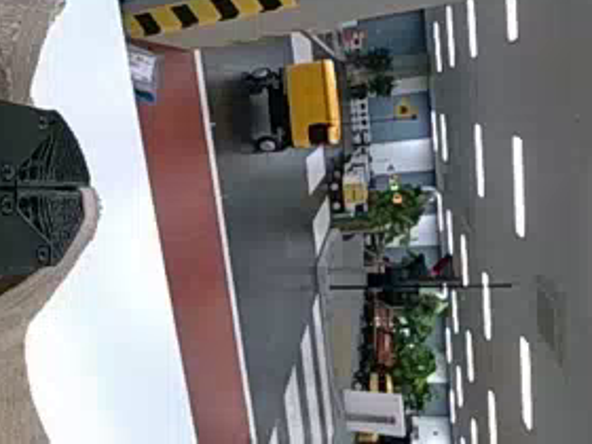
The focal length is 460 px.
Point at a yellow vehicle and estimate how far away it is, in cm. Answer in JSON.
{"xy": [294, 119], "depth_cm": 396.1}
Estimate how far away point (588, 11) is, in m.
3.513
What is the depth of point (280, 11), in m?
2.090
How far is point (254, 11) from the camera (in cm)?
195.3
